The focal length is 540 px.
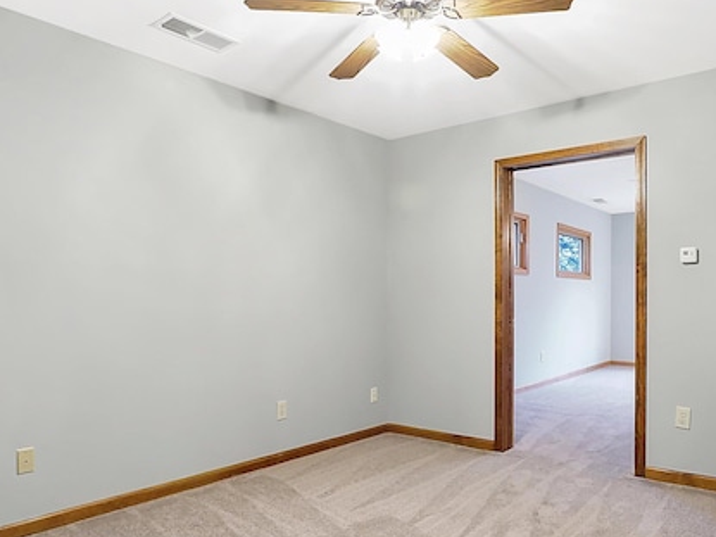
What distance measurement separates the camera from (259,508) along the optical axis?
9.28ft

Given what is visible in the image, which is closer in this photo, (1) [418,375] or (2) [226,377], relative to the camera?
(2) [226,377]

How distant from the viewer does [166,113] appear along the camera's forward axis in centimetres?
319

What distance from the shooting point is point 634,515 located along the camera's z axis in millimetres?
2534

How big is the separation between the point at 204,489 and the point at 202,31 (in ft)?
8.04

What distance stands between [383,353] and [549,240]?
3.56 meters

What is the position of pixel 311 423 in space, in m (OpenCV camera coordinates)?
(-0.32, 1.11, 3.84)

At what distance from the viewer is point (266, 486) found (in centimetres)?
317

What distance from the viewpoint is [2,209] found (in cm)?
262

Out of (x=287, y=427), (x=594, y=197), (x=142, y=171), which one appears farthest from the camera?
(x=594, y=197)

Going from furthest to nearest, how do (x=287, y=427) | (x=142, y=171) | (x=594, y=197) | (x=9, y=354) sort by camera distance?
(x=594, y=197)
(x=287, y=427)
(x=142, y=171)
(x=9, y=354)

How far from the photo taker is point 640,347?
3154mm

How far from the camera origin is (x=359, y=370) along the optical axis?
4.22m

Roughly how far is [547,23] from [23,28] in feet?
7.92

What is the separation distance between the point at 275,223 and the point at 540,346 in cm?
428

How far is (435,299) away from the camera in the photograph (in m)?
4.20

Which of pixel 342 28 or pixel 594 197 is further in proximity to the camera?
pixel 594 197

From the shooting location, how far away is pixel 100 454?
2846 millimetres

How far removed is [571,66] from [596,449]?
2592mm

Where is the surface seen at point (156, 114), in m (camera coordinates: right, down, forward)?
(-1.09, -0.83, 3.15)

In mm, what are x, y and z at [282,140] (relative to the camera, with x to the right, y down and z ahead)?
(-493, -851, 3775)

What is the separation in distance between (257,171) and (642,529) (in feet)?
9.80

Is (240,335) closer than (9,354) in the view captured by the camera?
No
